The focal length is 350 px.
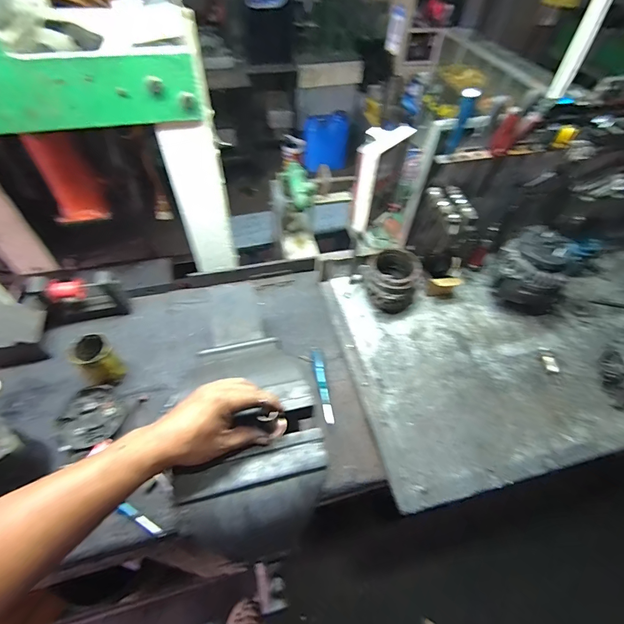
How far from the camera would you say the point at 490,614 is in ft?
5.522

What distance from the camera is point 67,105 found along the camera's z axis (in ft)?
2.276

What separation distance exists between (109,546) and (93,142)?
98.7 cm

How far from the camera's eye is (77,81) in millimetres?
672

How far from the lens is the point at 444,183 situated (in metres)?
0.813

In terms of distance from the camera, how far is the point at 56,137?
884mm

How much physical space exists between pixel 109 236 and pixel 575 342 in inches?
63.57

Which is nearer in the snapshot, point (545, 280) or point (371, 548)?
point (545, 280)

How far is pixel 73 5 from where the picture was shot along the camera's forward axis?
0.818m

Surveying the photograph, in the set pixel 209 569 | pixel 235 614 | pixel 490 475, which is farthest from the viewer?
pixel 235 614

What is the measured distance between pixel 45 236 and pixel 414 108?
155.0 cm

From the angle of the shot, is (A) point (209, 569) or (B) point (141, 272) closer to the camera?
(A) point (209, 569)

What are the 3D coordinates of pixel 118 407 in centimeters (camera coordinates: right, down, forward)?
(-41.8, 20.6, 77.2)

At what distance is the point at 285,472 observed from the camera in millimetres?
452

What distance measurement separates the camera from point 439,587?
187.3cm

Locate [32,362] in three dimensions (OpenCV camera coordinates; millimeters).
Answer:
(-652, 117, 835)

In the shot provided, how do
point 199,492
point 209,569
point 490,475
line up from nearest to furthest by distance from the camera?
point 199,492
point 490,475
point 209,569

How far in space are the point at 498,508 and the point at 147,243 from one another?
7.395 ft

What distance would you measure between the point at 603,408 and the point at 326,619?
3.690 feet

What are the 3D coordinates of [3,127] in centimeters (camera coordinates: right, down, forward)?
(-60.4, -36.2, 69.7)

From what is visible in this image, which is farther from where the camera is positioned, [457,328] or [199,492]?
[457,328]

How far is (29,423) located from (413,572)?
1807 mm

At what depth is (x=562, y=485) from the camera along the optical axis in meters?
1.778
